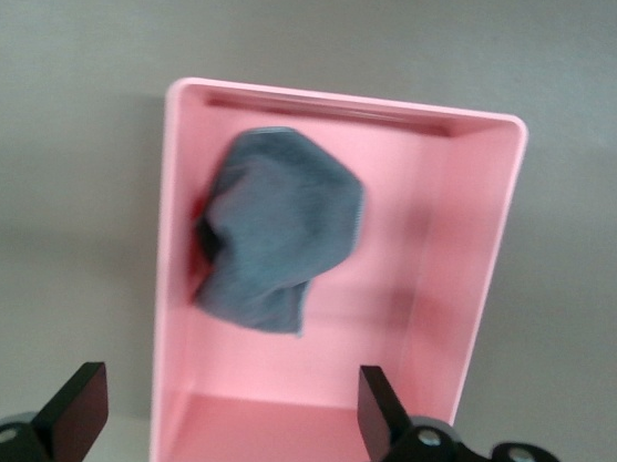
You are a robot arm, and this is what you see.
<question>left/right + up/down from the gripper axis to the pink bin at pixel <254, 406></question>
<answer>right by 2 mm / down by 164 mm</answer>
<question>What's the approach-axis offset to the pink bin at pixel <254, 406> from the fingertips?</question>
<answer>258 mm</answer>
